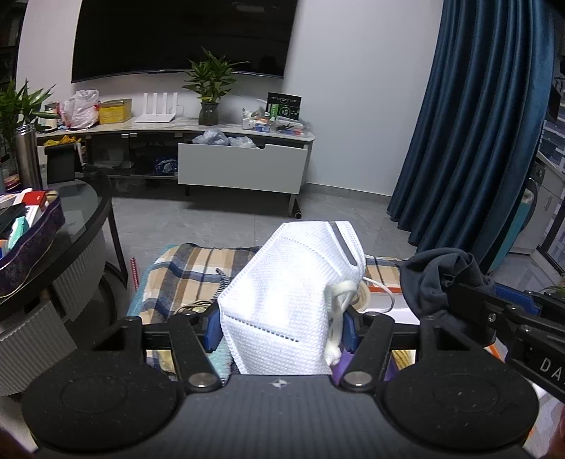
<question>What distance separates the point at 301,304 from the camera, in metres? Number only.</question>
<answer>0.118</answer>
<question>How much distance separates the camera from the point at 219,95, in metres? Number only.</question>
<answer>1.211</answer>
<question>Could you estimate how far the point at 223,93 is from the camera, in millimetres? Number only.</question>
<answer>1216</answer>
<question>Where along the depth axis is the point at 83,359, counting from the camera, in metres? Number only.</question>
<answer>0.056</answer>
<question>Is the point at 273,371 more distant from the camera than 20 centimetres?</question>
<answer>No</answer>
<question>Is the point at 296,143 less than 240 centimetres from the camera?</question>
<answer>Yes</answer>
